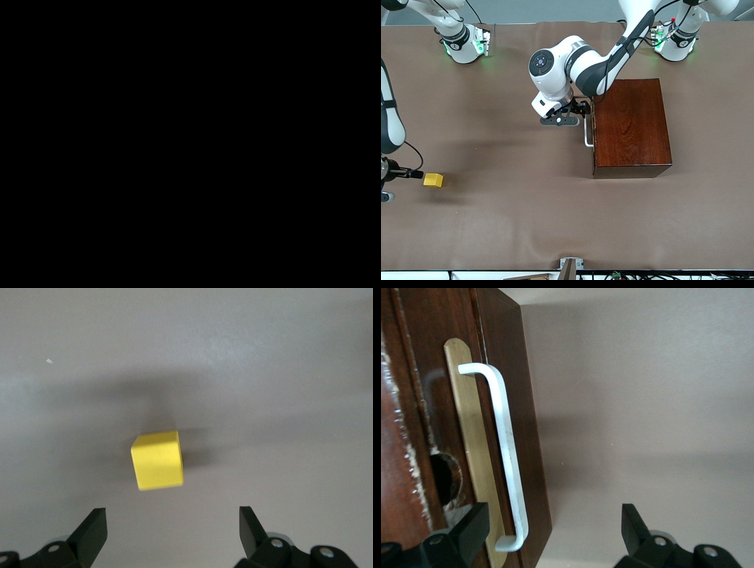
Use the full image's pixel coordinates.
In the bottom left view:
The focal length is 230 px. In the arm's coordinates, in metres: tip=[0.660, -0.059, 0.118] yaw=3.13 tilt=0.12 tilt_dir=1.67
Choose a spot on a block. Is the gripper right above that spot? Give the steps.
Block: at (158, 459)
Spot straight below the gripper: (175, 468)
Offset right in the picture ~ -0.019 m
Offset up in the picture ~ 0.010 m
Picture right, in the arm's axes = (cos(yaw), sin(yaw)) = (cos(3.13), sin(3.13)) = (-1.000, 0.012)
Picture up, in the arm's axes = (-sin(yaw), cos(yaw)) = (-0.012, -1.000)
Move = offset right * picture right + offset up * picture up = -0.019 * (-1.000, 0.012) + 0.010 * (-0.012, -1.000) = (0.019, -0.010) m
New position = tip + move = (0.660, -0.059) + (0.019, -0.010) = (0.679, -0.069) m
Length of the move = sqrt(0.019**2 + (-0.010)**2) = 0.021 m
Lined up (within 0.02 m)? 0.021 >= 0.02, so no
